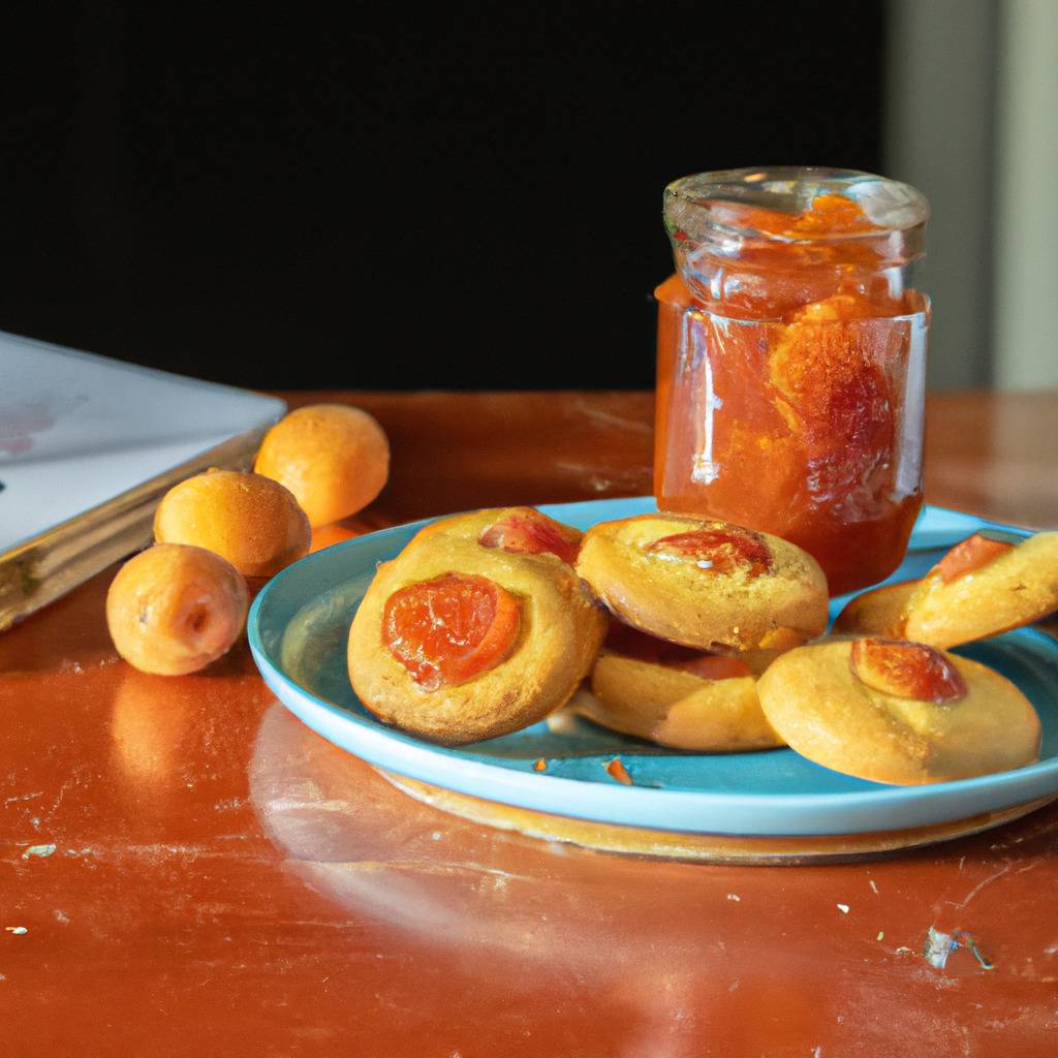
Measure longest side of the round golden cookie located at column 897, row 720. Round it. Answer: about 6 cm
What's the camera's distance to the round golden cookie located at column 897, row 720? Round it. Answer: about 49 cm
how wide the glass jar located at column 797, row 361 is? Round it. Answer: about 7 cm
